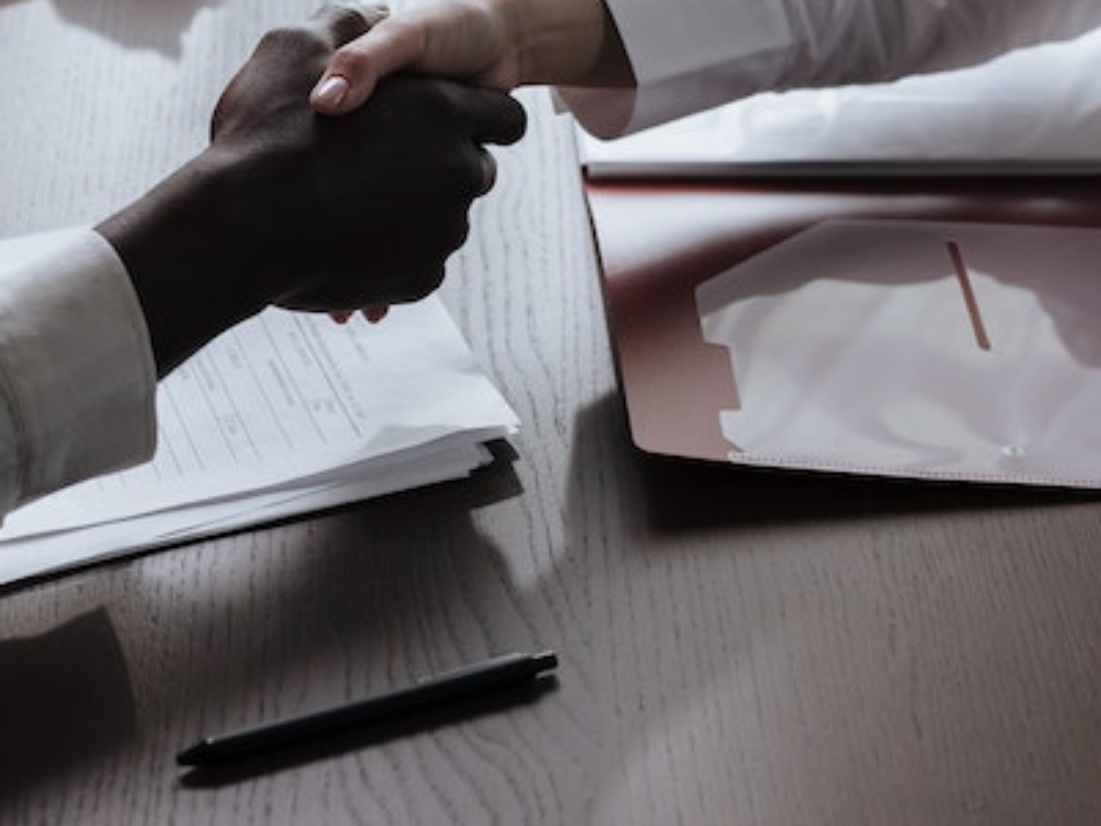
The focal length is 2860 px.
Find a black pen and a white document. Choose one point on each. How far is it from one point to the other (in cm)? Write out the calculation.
Black pen: pixel (372, 709), depth: about 91.2 cm
White document: pixel (210, 415), depth: about 103.6 cm
Difference in the image plane: about 10.2 cm
Depth difference = 103.6 - 91.2 = 12.4 cm
Straight-line distance = sqrt(difference in the image plane^2 + depth difference^2) = sqrt(10.2^2 + 12.4^2) = 16.1 cm
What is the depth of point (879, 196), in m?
1.129
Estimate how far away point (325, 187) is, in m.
1.016
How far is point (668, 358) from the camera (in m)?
1.043
